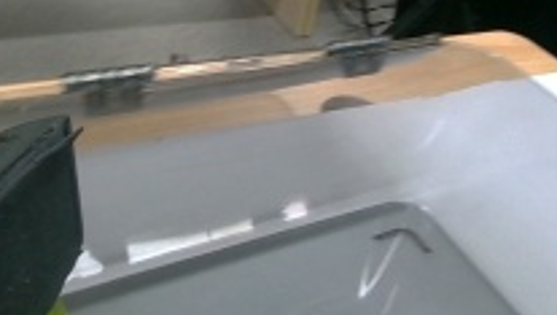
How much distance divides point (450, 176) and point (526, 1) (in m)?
1.339

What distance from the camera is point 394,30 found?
145.2 cm

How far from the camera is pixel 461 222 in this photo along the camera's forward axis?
0.304 m

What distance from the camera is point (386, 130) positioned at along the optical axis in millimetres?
281

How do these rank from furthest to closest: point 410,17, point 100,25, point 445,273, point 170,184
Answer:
point 100,25 → point 410,17 → point 445,273 → point 170,184

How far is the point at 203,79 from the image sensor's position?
8.23 inches

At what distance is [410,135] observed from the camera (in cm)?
29.5

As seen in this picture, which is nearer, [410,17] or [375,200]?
[375,200]

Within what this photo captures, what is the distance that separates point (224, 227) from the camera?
27.7 cm

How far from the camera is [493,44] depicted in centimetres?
53.5

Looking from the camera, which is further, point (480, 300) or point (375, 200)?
point (375, 200)

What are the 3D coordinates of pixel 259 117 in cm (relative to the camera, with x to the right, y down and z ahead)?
(-0.8, -1.7, 23.6)

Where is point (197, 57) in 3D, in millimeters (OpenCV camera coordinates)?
(-218, -271, 1565)

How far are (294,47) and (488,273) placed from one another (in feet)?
4.794

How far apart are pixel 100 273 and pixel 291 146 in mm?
97

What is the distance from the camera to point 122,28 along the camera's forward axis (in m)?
1.620

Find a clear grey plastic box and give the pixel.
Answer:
(407,187)

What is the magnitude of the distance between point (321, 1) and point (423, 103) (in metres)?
1.486
